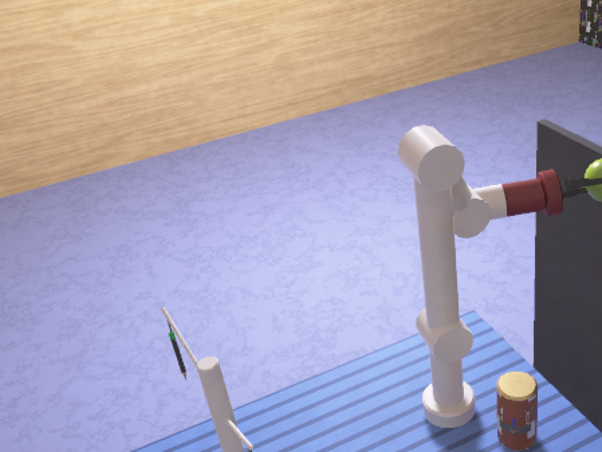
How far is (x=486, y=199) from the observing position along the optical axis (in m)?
1.084

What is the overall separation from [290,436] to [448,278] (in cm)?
42.4

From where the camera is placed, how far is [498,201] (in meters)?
1.080

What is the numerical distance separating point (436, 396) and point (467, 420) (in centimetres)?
6.9

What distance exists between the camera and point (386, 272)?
2.750m

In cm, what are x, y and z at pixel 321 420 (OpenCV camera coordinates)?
(3.8, 34.9, 127.1)

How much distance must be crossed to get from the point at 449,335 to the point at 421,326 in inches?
2.42

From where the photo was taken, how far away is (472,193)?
3.556 feet

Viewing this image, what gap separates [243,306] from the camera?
2720 millimetres

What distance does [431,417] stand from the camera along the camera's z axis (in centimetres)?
120.4

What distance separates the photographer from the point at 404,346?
1.399 meters

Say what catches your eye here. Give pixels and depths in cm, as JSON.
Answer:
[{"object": "can", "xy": [516, 411], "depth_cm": 107.9}]

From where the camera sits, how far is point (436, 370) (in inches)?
45.79

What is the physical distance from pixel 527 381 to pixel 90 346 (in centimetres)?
193.3

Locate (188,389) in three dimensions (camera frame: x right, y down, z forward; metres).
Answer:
(-0.359, 0.534, 2.376)
